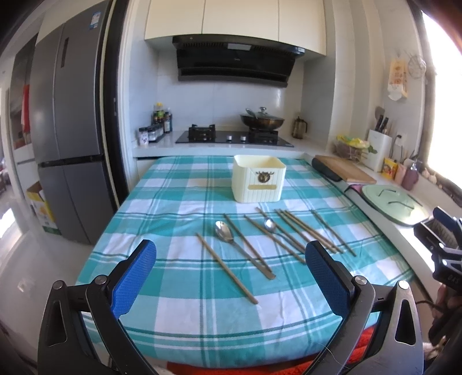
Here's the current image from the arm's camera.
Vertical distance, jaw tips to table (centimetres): 21.8
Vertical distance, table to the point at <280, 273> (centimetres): 0.0
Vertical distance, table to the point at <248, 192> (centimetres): 3.9
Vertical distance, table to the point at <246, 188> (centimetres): 5.3
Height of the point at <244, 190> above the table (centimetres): 4.6
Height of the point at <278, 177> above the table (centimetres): 9.1
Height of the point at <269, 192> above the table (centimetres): 3.8
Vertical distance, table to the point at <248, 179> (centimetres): 8.4
